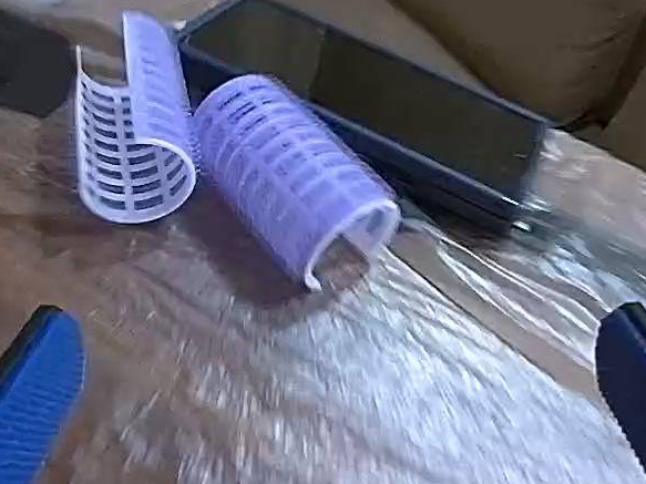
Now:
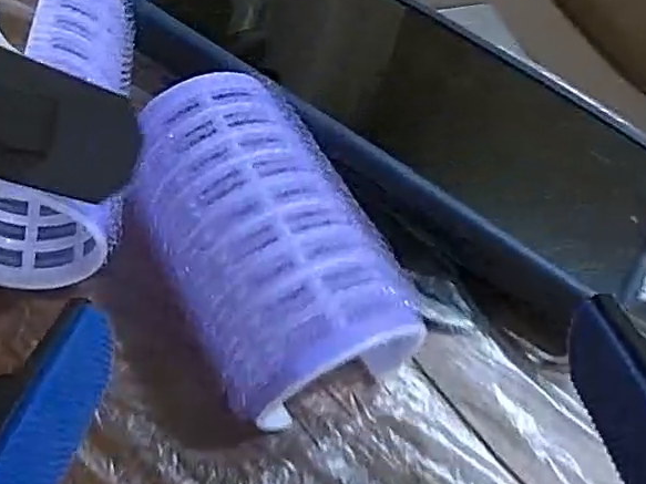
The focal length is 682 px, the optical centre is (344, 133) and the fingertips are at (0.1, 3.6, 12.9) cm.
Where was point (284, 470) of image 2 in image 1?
[320, 315]
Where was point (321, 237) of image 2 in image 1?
[332, 159]
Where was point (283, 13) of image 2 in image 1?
[273, 51]
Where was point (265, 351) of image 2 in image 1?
[307, 222]
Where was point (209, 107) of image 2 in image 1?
[247, 95]
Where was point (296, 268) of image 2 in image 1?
[319, 175]
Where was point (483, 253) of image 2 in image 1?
[429, 181]
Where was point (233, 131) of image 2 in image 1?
[265, 106]
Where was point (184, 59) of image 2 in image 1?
[215, 77]
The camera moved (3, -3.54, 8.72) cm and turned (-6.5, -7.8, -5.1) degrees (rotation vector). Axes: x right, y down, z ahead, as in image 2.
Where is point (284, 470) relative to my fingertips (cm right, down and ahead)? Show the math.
Same point in image 1: (320, 315)
Lens distortion: too large to triangulate
Depth ≈ 12.7 cm
Right of the camera ≈ -1.2 cm
Down from the camera ≈ 6.9 cm
Offset = (right, down, depth) - fingertips = (-1.2, 6.9, 12.7) - (0.1, 3.6, 12.9) = (-1.3, 3.3, -0.2) cm
Between the fingers? no
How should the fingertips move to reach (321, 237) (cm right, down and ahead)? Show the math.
Same point in image 1: (332, 159)
Lens distortion: small
Corrected for the turn = (332, 159) rotated by (6.5, 7.8, 5.1) degrees = (426, 84)
Shift in y = 84 - 237 = -153 px
Pixels from centre = 84 - 133 = -49 px
Depth = (focal length * move down - pixels from centre * move ahead) / shift = (682 * (-3.54) - (-49) * 8.72) / (-153) = (-2414.28 - (-427.28)) / (-153) = -1987 / (-153) = 13.0 cm
Right of the camera = (x - centre x) * depth / focal length = (321 - 344) * 13.0 / 682 = -0.4 cm
Down from the camera = (y - centre y) * depth / focal length = (237 - 133) * 13.0 / 682 = 2.0 cm
Offset = (right, down, depth) - fingertips = (-0.4, 2.0, 13.0) - (0.1, 3.6, 12.9) = (-0.5, -1.6, 0.1) cm
Between the fingers? maybe
